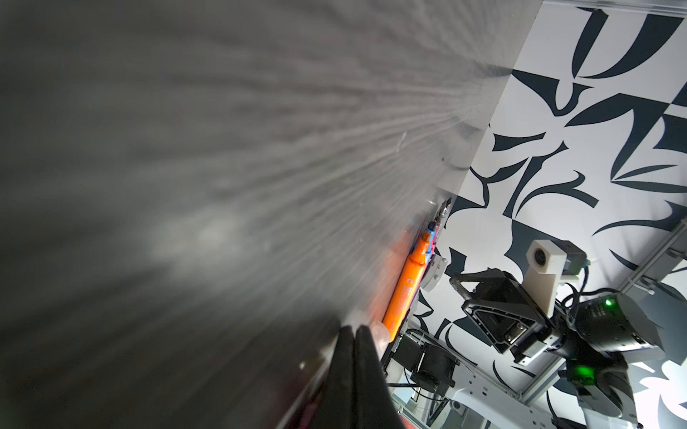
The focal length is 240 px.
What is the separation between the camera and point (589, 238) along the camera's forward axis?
0.60m

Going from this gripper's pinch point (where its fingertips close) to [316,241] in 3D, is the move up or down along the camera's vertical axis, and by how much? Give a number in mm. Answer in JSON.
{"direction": "up", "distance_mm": 44}

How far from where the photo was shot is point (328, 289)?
2.56 inches

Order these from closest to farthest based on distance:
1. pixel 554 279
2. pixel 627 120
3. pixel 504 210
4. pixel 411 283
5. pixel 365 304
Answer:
pixel 365 304, pixel 411 283, pixel 554 279, pixel 627 120, pixel 504 210

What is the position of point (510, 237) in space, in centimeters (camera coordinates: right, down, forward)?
(46.0, 8.9, 69.8)

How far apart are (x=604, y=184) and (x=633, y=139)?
10.0cm

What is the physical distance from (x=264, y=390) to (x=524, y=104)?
0.75m

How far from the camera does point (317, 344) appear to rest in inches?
2.98

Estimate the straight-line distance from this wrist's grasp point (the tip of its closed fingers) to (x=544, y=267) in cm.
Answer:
30.0

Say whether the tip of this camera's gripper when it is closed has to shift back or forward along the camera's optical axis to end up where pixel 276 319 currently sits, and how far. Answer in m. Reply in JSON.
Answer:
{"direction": "back", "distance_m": 0.048}

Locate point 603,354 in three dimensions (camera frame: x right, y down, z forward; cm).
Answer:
(32.6, 18.3, 31.1)

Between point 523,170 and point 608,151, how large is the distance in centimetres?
16.1

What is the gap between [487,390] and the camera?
51.4 centimetres

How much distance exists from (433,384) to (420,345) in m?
0.08

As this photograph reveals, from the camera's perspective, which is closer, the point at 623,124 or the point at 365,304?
the point at 365,304

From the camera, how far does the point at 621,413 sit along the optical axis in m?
0.30

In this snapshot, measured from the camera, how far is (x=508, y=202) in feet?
2.21

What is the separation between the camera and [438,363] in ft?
1.79

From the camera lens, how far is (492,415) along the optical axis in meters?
0.49

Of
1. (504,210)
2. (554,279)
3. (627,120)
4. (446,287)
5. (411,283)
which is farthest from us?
(446,287)

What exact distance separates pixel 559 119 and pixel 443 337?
769mm

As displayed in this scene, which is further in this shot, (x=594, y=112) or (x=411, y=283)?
(x=594, y=112)

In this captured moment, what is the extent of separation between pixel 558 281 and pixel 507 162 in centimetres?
44.6

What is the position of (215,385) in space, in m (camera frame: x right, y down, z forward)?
(-0.021, 0.027, 0.037)

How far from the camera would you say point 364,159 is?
52mm

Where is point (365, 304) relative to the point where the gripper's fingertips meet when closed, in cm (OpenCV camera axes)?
(0.7, -0.5, 2.4)

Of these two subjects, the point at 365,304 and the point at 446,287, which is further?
the point at 446,287
